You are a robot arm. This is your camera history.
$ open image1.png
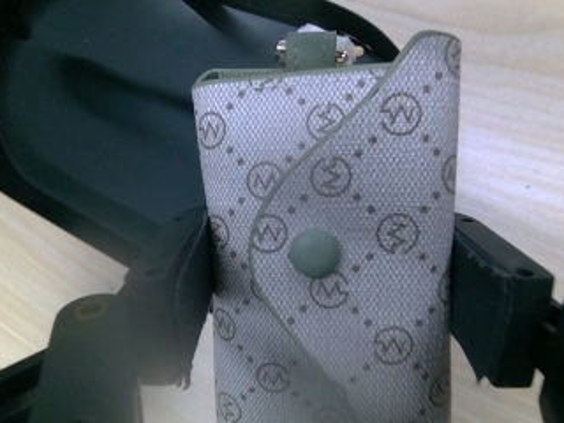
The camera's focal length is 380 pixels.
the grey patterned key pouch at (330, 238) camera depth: 8 cm.
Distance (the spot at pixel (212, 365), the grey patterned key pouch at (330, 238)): 17 cm.
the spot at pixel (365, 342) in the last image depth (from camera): 8 cm.
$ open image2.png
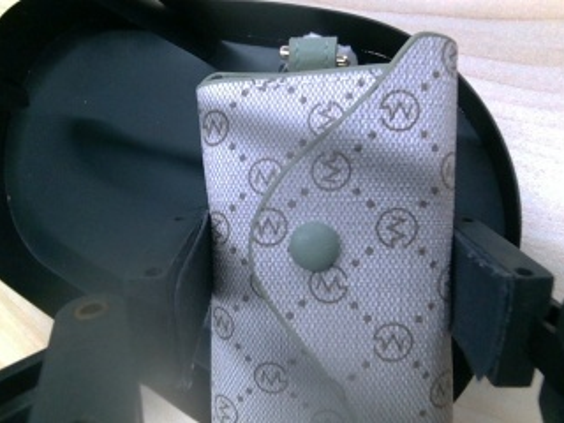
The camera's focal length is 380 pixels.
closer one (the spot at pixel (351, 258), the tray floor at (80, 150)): The spot at pixel (351, 258).
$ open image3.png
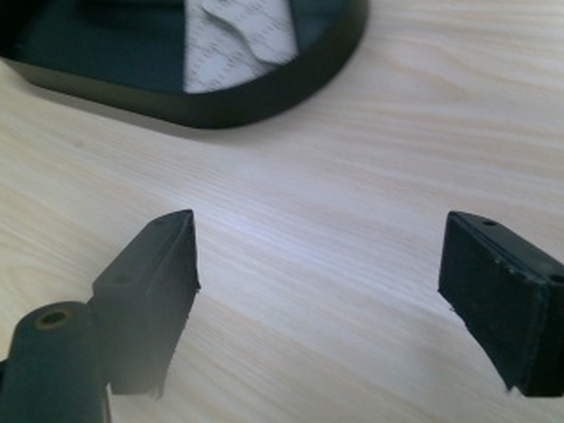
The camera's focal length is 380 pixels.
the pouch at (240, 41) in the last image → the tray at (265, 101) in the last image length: 6 cm.
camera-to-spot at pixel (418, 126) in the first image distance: 7 cm.
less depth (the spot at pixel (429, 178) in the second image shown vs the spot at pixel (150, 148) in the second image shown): The spot at pixel (429, 178) in the second image shown.
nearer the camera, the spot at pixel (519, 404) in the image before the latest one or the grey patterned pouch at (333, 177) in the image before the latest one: The grey patterned pouch at (333, 177) in the image before the latest one.
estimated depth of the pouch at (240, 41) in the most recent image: 23 cm.
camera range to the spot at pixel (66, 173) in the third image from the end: 25 cm.
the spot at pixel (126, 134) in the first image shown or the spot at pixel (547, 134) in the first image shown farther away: The spot at pixel (126, 134) in the first image shown.
